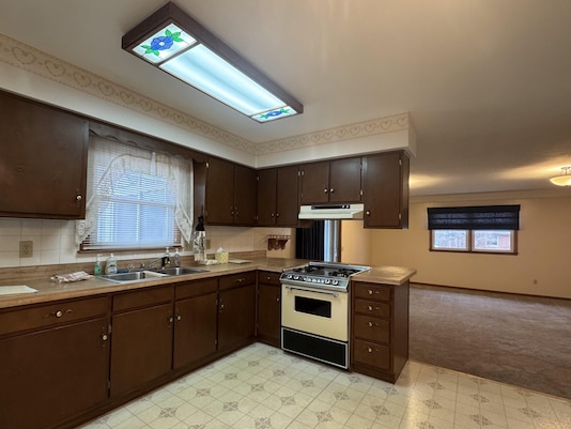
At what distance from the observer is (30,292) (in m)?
1.67

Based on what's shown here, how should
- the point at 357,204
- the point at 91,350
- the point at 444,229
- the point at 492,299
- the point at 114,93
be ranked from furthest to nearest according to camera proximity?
the point at 444,229
the point at 492,299
the point at 357,204
the point at 114,93
the point at 91,350

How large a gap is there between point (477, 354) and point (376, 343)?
64.4 inches

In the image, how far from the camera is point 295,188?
3.52 m

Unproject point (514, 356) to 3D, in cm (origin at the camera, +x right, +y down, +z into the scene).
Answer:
(264, 164, 309)

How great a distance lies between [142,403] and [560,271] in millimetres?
8109

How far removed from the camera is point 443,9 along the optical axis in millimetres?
1468

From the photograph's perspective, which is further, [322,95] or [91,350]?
[322,95]

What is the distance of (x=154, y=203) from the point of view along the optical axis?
9.61 feet

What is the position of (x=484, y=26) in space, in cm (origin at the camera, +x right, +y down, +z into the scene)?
(110, -103, 157)

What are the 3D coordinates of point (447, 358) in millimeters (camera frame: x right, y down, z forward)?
(1799, 1607, 2994)

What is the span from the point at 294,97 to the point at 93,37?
1423 mm

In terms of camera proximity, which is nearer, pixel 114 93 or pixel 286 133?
pixel 114 93

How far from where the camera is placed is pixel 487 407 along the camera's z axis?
2062 mm

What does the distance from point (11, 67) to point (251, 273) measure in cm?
249

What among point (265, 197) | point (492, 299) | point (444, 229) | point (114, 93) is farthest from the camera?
point (444, 229)

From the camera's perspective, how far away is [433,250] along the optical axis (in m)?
7.38

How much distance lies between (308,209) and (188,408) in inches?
88.7

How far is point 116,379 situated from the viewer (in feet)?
6.51

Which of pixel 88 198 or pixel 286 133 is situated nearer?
pixel 88 198

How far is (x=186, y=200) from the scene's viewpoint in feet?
10.6

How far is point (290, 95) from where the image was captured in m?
2.41

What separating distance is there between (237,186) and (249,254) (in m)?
1.01
